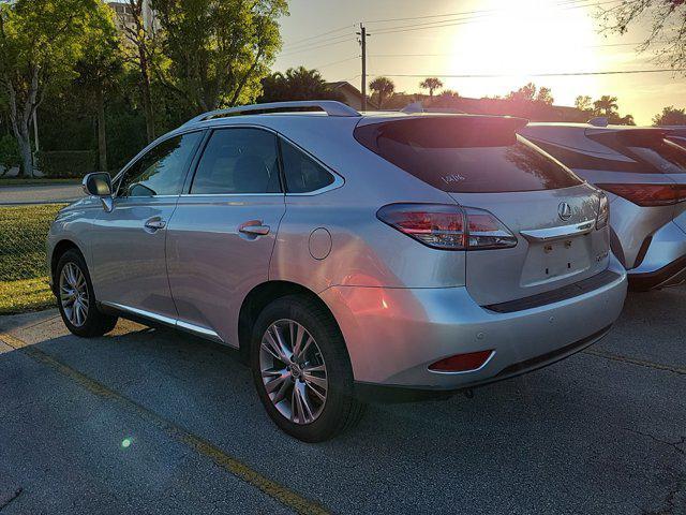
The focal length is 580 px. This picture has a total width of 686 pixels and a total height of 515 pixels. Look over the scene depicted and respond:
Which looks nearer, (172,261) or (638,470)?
(638,470)

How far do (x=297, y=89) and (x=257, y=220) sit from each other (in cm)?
4649

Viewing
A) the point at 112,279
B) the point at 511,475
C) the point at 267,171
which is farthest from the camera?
the point at 112,279

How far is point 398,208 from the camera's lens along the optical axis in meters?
2.57

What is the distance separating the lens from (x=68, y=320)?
5004mm

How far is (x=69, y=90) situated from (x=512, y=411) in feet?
148

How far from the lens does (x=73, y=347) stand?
4.67 meters

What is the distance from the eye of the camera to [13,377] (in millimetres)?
4027

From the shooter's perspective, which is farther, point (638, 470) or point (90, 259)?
point (90, 259)

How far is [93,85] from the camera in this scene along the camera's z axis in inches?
1337

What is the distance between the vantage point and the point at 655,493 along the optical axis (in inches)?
101

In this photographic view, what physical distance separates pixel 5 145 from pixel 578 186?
38.6 meters

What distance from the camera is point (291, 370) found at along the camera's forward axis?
304 cm

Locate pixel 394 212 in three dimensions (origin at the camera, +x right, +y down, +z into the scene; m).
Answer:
(0.23, -0.20, 2.56)

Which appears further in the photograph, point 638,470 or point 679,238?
point 679,238

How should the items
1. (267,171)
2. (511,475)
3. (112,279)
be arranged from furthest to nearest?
1. (112,279)
2. (267,171)
3. (511,475)

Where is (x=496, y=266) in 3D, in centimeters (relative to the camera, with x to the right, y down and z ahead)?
(69, 4, 259)

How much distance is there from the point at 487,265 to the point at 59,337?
3939 mm

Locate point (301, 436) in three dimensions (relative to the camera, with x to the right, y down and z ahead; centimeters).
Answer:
(-22, 94, 304)

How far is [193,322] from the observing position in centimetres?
365

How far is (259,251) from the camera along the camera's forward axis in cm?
305

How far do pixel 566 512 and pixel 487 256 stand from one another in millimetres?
1128

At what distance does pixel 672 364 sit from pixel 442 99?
2008 inches
